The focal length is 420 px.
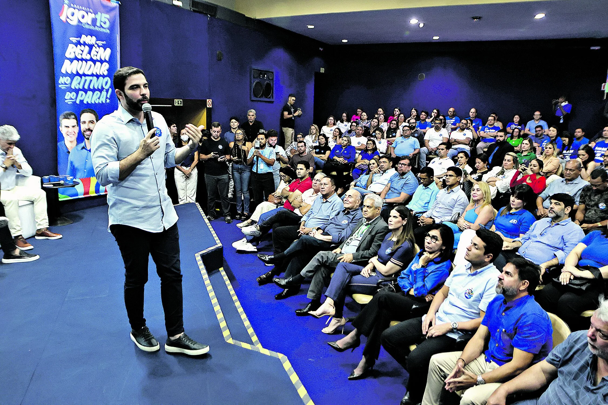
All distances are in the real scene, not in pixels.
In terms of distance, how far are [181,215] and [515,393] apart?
4776mm

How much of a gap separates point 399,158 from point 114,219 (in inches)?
187

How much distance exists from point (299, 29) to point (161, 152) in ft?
27.3

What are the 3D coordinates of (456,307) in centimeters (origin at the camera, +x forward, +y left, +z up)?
(260, -94, -65)

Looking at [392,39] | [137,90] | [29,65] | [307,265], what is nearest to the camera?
[137,90]

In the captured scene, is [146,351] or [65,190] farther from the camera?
[65,190]

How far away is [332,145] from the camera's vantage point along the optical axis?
8992mm

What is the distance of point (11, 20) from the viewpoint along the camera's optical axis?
488 centimetres

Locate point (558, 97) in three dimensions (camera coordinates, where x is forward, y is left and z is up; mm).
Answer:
(10492, -6276, 2593)

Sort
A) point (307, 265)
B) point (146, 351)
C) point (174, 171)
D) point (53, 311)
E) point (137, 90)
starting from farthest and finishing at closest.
point (174, 171)
point (307, 265)
point (53, 311)
point (146, 351)
point (137, 90)

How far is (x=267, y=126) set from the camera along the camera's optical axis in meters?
9.62

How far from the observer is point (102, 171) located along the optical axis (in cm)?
188

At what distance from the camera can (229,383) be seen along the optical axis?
215 cm

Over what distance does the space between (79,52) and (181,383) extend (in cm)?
505

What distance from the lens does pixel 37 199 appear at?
182 inches

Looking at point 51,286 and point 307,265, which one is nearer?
point 51,286

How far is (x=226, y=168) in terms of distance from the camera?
7.07 meters

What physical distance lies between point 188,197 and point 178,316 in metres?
5.10

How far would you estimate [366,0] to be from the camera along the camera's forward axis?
7594 mm

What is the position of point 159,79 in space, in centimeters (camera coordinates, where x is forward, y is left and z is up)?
(681, 231, 197)

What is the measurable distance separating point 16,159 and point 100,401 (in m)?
3.43

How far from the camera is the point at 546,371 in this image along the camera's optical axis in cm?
190
